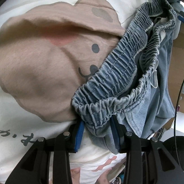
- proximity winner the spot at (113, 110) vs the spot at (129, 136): spot at (129, 136)
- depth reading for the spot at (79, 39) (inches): 3.5
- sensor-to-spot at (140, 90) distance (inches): 4.3
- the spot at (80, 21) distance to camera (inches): 2.8
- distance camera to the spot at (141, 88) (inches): 4.4
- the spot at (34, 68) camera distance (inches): 2.8
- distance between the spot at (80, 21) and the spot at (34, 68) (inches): 2.7
